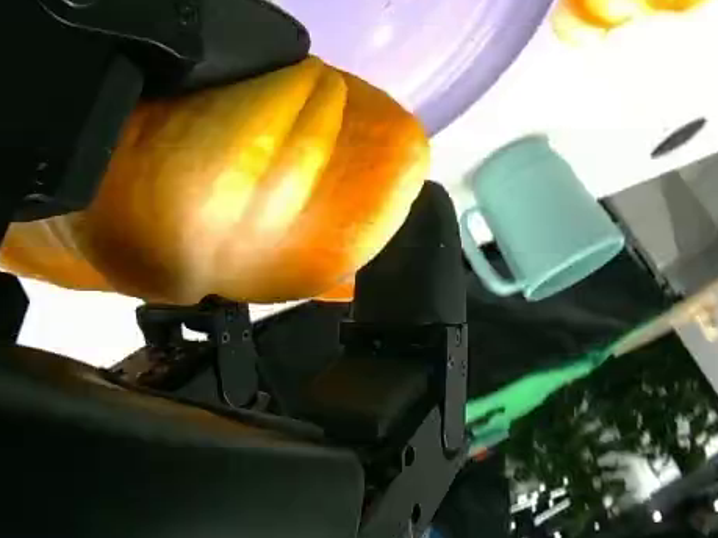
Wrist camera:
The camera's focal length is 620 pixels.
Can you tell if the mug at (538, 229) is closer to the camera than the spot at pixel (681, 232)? Yes
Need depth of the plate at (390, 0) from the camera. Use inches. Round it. Around 10 inches
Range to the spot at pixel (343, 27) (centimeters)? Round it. Around 25 centimeters
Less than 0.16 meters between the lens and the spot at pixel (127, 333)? No
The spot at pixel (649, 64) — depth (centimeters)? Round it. Around 41 centimeters
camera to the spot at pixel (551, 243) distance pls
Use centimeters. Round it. Around 40 centimeters
